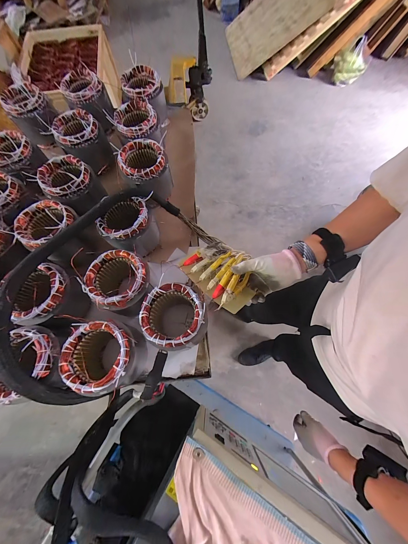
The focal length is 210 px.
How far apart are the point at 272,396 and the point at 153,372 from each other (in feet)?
3.659

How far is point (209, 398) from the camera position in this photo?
1165 mm

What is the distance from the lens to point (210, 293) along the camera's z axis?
1.457 feet

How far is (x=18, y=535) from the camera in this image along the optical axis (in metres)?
1.102

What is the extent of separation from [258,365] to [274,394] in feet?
0.618

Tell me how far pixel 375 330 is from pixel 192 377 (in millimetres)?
441

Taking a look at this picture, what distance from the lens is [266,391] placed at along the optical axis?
1.276 metres

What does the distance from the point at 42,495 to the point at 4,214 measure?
71.2 cm

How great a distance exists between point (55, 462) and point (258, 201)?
2.292 metres

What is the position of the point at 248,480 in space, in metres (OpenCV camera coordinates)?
(0.091, 0.424, 0.421)

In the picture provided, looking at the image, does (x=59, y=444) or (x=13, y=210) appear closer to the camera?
(x=13, y=210)

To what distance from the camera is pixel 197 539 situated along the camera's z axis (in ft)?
1.266

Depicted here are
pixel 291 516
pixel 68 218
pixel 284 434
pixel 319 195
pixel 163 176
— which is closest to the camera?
pixel 291 516

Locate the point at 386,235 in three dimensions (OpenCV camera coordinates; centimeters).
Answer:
(25.4, -5.1, 28.9)

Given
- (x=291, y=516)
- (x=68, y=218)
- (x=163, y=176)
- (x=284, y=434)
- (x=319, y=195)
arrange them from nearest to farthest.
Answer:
(x=291, y=516), (x=68, y=218), (x=163, y=176), (x=284, y=434), (x=319, y=195)

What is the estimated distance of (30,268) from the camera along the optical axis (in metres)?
0.490

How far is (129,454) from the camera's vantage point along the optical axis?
616 mm

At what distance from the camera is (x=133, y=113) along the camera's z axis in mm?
763

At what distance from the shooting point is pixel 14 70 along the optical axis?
1776mm

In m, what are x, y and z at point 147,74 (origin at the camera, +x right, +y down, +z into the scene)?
(-0.227, -0.797, 0.835)

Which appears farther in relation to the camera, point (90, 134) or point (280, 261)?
point (90, 134)

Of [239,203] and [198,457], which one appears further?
[239,203]

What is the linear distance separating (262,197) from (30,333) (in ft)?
6.298
